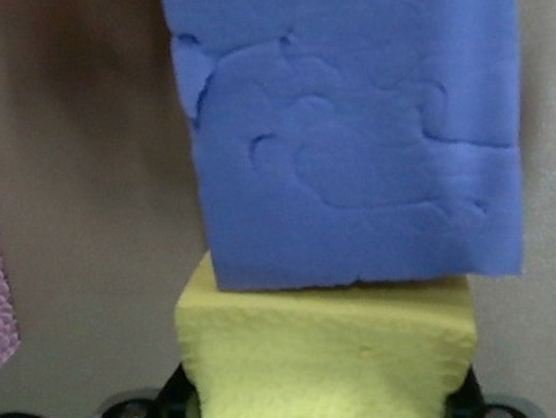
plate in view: no
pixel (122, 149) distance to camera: 18.6 centimeters
